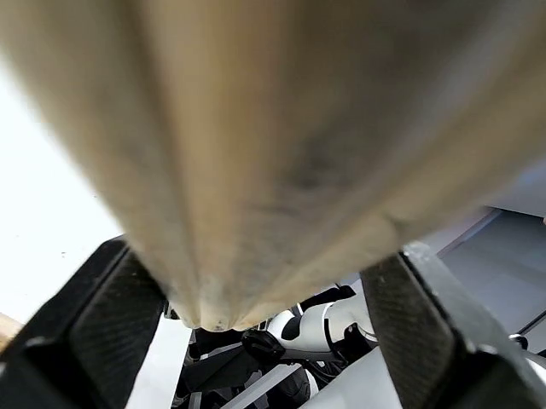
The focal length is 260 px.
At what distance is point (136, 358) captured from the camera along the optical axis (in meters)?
0.068

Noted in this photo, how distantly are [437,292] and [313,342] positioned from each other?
1.163 feet

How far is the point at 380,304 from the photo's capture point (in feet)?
0.240

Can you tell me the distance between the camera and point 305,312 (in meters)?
0.405

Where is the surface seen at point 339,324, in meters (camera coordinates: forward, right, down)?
(0.345, 0.088, 0.141)

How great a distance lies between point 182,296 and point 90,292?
2.6cm

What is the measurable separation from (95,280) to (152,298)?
18 millimetres

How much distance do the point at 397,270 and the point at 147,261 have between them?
0.066 meters

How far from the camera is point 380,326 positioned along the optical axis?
0.074 meters

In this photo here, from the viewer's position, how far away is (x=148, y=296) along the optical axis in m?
0.071

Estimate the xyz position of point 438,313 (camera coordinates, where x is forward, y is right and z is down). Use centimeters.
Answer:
(5.3, 3.4, 2.0)

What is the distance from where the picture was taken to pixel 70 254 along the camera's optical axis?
34.1 cm

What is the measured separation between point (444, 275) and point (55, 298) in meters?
0.086

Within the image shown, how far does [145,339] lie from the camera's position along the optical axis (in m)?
0.070

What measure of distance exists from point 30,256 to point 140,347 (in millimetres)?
323

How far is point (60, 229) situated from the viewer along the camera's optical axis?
1.156ft

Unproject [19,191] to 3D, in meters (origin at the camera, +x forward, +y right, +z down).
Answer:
(0.332, -0.330, -0.035)

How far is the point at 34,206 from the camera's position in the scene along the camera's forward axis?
339 mm
